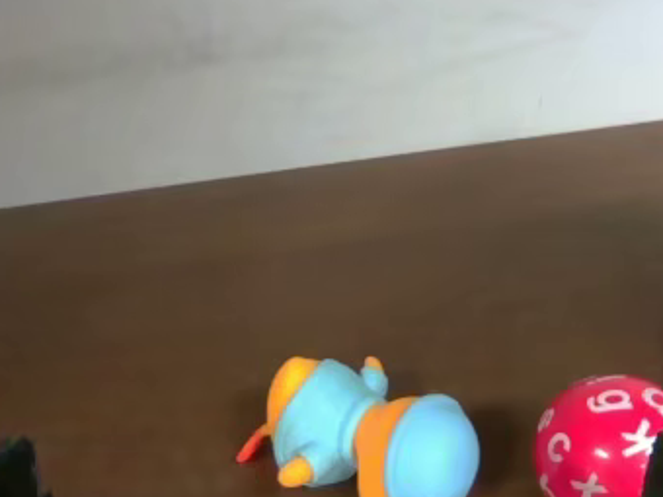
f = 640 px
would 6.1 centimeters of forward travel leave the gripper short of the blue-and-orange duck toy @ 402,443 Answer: yes
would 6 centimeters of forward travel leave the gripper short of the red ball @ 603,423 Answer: yes
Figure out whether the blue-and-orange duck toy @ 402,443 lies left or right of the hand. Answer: Pretty sure it's right.
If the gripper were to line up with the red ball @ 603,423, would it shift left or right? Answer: Hmm, right.
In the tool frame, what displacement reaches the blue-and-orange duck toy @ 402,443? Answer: Move the gripper 2.0 centimeters to the right, 11.1 centimeters down and 12.1 centimeters forward.
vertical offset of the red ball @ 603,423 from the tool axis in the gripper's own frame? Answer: The gripper's vertical error to the red ball @ 603,423, expressed in its own frame, is 9.3 centimeters down.
